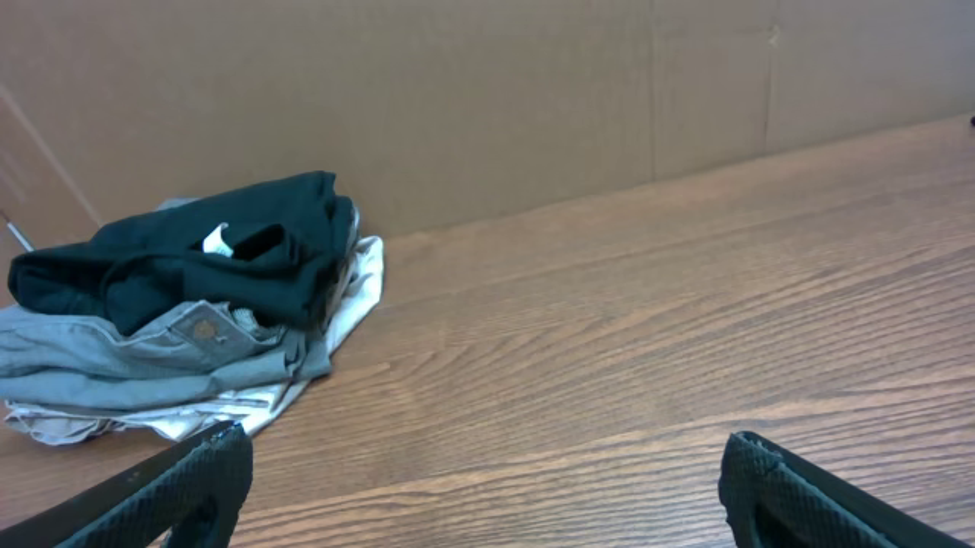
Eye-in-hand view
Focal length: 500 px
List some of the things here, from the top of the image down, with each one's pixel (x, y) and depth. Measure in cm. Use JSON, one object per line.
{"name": "dark green folded garment", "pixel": [288, 238], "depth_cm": 37.4}
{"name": "gray denim garment", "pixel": [192, 350], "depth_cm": 36.2}

